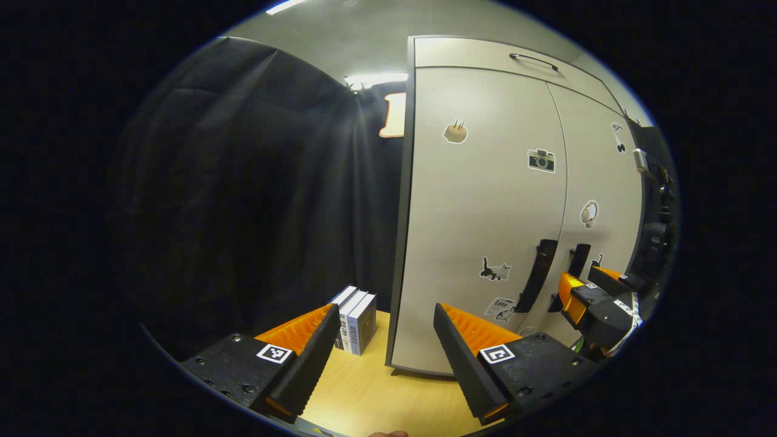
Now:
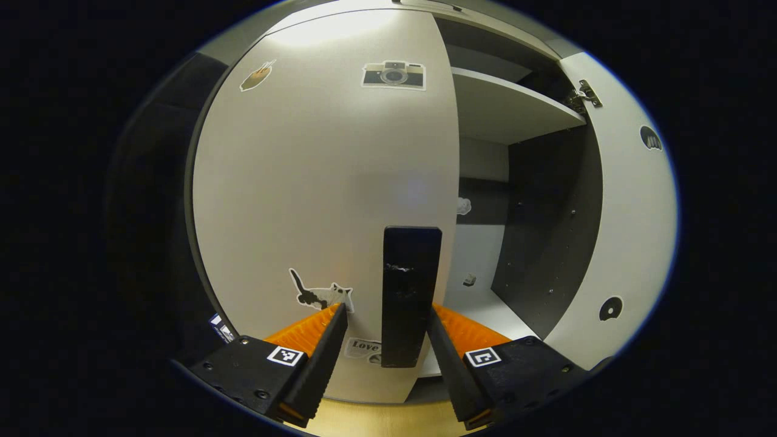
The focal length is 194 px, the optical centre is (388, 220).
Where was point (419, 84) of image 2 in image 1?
[551, 170]
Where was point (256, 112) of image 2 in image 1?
[468, 168]
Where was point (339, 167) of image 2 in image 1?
[519, 212]
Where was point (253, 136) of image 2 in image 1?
[470, 185]
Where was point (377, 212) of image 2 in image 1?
[531, 234]
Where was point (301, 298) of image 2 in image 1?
[482, 273]
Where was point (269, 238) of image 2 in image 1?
[477, 242]
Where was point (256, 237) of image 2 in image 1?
[469, 241]
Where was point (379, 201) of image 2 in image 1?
[532, 229]
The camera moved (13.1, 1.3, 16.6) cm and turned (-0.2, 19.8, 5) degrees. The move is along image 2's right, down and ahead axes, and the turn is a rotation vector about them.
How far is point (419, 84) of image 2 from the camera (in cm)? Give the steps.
In image 1: (551, 170)
Lens distortion: too large to triangulate
Depth by eye ~ 11.2 cm
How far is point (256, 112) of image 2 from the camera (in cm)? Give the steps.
In image 1: (468, 168)
Lens distortion: too large to triangulate
Depth by eye ~ 11.4 cm
